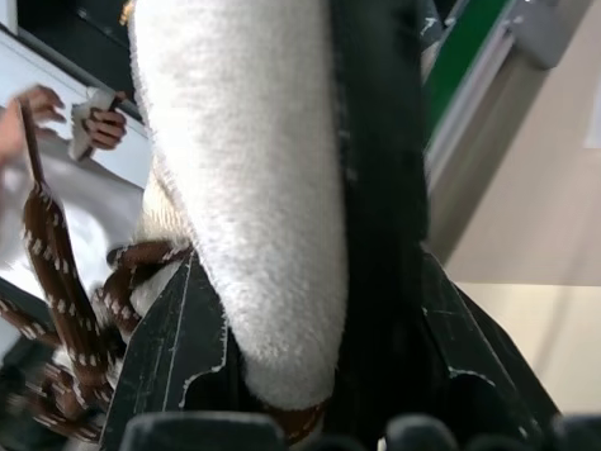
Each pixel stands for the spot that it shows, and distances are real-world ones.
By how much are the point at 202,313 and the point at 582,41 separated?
0.478 m

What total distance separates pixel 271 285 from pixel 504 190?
0.398 m

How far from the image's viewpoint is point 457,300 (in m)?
0.073

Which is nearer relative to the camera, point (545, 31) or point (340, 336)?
point (340, 336)

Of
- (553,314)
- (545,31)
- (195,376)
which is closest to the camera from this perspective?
(195,376)

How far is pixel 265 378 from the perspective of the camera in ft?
0.200

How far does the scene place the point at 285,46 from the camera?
0.066 m

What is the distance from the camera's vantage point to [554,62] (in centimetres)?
44.6

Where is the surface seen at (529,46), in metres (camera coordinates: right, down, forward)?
(0.192, -0.151, 0.435)

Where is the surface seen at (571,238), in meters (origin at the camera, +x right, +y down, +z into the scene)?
(0.174, 0.009, 0.334)

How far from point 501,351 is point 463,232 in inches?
14.95

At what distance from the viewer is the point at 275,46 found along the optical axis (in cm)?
6.5

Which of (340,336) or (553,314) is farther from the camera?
(553,314)

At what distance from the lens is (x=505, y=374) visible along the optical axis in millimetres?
64

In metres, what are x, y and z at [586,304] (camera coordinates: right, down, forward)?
(0.163, 0.046, 0.297)

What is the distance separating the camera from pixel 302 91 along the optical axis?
0.066 metres

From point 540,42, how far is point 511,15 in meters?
0.036

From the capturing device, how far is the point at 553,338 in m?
0.301

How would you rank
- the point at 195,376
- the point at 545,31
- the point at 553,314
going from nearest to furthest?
the point at 195,376 → the point at 553,314 → the point at 545,31

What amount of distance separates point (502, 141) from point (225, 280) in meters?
0.445

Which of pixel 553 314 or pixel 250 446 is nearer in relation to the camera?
pixel 250 446

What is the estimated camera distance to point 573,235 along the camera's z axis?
33.3 cm
